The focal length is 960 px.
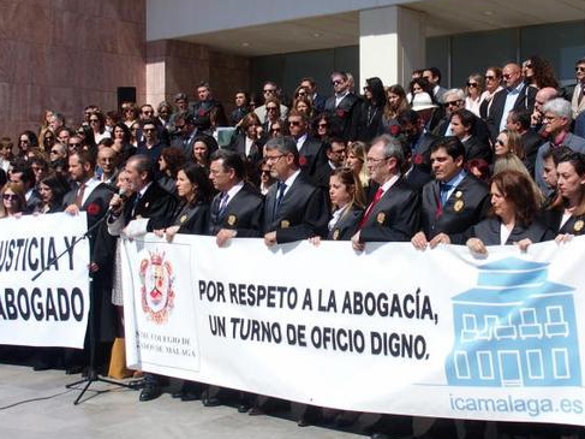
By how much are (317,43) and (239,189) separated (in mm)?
14845

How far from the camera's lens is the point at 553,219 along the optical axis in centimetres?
621

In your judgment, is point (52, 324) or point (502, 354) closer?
point (502, 354)

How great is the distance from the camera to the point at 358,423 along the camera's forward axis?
6677 millimetres

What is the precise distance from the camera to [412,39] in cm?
1774

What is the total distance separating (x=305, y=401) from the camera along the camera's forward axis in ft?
21.3

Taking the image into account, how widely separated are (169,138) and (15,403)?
279 inches

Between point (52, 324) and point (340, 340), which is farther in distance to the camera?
point (52, 324)

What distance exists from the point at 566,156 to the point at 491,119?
5354 mm

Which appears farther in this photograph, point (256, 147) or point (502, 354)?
point (256, 147)

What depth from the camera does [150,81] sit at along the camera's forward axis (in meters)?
22.0

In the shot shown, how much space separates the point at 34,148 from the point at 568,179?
10792 millimetres

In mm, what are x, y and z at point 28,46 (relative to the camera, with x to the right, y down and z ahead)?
(-5423, -3560, 19896)

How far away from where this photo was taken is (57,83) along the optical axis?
67.0 feet

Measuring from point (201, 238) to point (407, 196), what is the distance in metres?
1.66

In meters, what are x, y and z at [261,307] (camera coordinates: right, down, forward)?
(-0.22, 0.62, 6.80)

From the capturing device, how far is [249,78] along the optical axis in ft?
77.8

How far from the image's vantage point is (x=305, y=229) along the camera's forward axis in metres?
6.81

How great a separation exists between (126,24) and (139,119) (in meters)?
6.92

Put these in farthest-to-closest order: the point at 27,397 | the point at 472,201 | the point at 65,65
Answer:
the point at 65,65 > the point at 27,397 > the point at 472,201

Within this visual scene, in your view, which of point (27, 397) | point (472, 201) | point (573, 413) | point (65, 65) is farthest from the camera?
point (65, 65)

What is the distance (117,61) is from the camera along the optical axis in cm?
2144

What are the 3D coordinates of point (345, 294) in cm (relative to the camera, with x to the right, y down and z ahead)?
(35, 49, 628)
